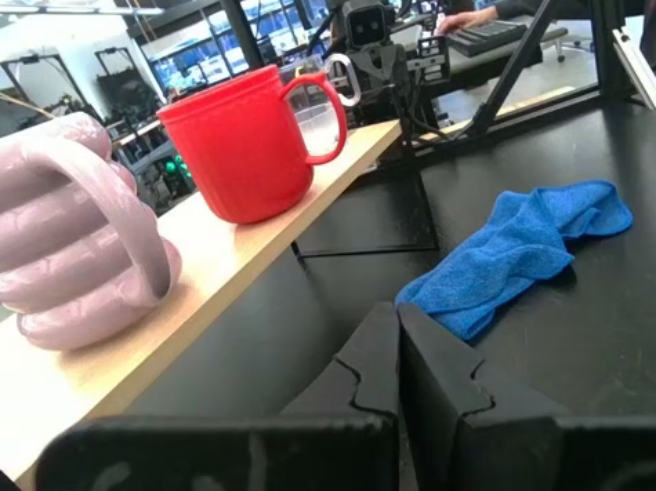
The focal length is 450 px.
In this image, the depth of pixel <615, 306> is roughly 316mm.
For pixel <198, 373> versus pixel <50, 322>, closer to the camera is pixel <50, 322>.
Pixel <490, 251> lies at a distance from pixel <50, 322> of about 338mm.
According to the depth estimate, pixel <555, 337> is 315mm from the camera.
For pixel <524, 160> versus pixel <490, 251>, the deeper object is pixel <524, 160>.
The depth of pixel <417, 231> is 542mm.
